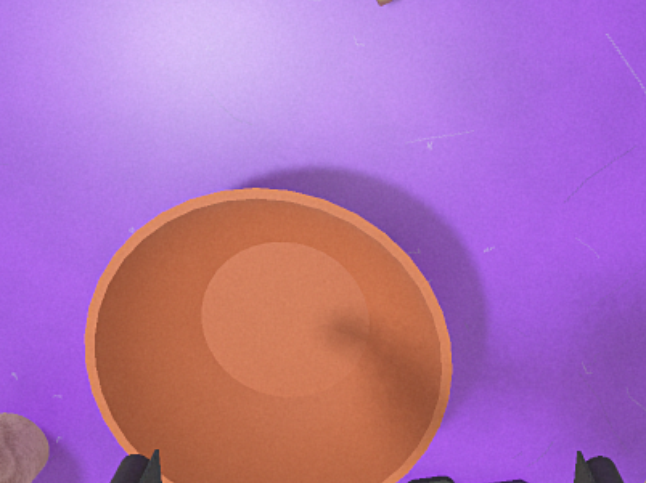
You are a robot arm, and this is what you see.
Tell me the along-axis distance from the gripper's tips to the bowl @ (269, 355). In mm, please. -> about 92 mm
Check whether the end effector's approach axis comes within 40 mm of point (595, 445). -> no
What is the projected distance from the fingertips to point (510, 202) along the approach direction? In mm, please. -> about 93 mm
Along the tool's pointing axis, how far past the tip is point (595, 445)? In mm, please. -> about 89 mm
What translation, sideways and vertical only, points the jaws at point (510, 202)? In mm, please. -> 45 mm right / 32 mm up
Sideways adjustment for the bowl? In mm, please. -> 34 mm left
